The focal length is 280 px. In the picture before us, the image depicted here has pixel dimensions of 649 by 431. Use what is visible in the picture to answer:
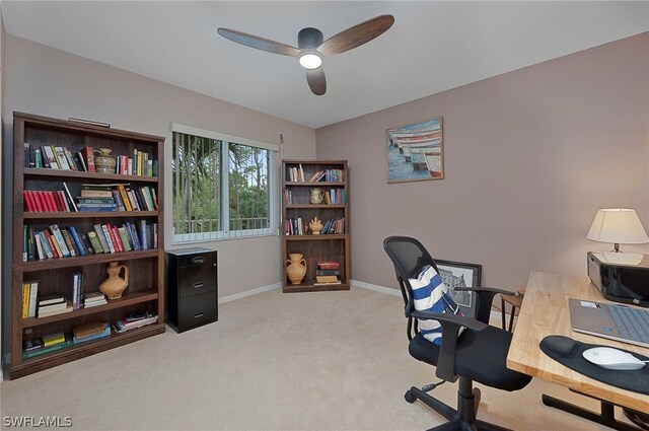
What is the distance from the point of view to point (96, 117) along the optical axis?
2.55 m

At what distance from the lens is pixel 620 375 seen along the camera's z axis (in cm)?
71

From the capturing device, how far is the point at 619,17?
6.59 ft

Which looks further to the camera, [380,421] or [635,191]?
[635,191]

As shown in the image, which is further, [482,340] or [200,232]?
[200,232]

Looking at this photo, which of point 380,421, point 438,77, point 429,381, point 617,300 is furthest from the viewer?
point 438,77

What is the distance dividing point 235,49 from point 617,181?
11.0 feet

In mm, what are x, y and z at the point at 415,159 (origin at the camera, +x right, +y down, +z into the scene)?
(1140, -700, 3523)

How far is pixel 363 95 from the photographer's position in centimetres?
336

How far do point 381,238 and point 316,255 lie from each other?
40.1 inches

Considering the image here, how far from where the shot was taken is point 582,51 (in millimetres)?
2408

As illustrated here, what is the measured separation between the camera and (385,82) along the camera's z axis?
9.90 ft

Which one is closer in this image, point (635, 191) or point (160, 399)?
point (160, 399)

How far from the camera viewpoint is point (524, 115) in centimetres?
272

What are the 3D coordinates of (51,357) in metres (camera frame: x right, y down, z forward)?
(-1.99, 1.04, 2.05)

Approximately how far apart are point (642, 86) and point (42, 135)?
4756 millimetres

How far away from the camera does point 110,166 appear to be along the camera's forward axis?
2.41 m

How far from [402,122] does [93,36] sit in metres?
3.15

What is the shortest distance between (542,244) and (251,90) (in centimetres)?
339

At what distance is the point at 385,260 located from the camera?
385 centimetres

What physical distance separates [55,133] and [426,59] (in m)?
3.24

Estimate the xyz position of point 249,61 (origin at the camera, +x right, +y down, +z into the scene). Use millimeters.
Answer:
(-680, -1407, 2561)

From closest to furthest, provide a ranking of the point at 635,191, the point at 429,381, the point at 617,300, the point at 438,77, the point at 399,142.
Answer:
the point at 617,300 → the point at 429,381 → the point at 635,191 → the point at 438,77 → the point at 399,142
